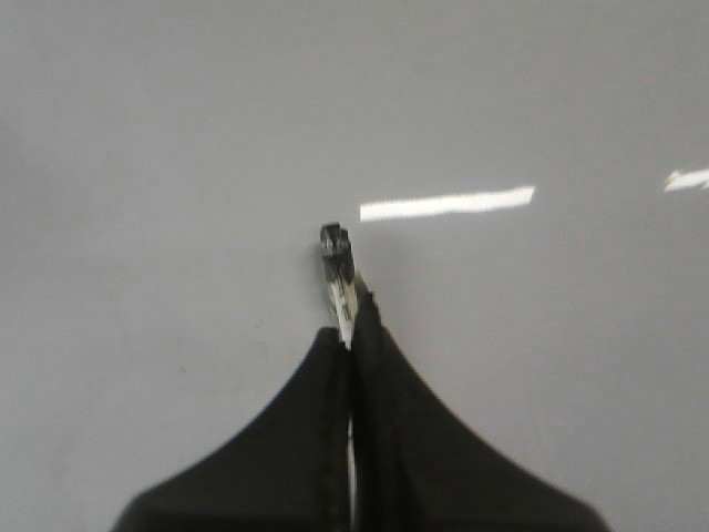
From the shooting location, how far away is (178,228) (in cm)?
38.5

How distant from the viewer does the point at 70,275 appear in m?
0.38

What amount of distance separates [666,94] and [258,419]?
42.0 cm

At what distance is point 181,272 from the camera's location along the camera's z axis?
38.6 centimetres

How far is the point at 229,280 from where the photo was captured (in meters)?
0.39

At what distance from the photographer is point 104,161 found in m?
0.38

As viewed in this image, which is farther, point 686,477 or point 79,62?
point 686,477

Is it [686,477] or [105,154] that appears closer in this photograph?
[105,154]

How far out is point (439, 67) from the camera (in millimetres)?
392

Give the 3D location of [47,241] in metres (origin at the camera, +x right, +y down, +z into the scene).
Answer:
(-0.214, 0.000, 0.381)

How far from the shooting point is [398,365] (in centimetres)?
10.2

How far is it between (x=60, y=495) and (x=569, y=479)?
36.8 centimetres

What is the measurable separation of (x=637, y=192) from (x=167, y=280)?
0.34 m

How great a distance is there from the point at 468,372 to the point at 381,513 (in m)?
0.34

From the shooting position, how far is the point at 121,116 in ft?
1.25

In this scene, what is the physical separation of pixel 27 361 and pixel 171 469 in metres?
0.13

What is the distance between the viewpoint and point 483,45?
0.39m

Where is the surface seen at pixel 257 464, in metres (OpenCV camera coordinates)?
(-0.012, 0.027, 0.067)

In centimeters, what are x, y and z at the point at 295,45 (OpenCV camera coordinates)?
(-4.3, -13.9, 38.7)

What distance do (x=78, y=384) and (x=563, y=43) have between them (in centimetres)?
42.2
